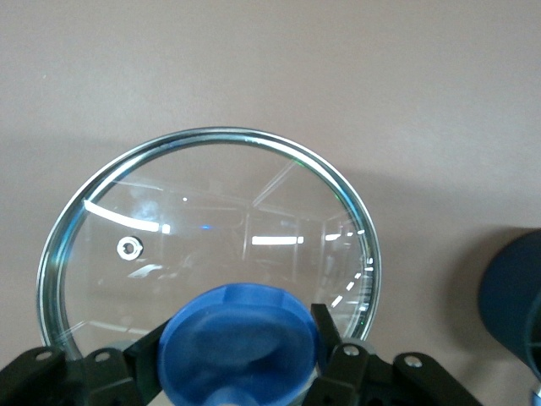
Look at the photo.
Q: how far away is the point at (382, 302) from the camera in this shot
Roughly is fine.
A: 40 centimetres
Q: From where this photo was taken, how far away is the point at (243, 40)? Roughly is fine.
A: 34 centimetres
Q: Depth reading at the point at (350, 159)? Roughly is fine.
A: 37 centimetres
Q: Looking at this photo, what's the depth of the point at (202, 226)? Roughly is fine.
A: 35 centimetres
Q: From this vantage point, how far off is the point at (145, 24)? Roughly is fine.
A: 34 centimetres
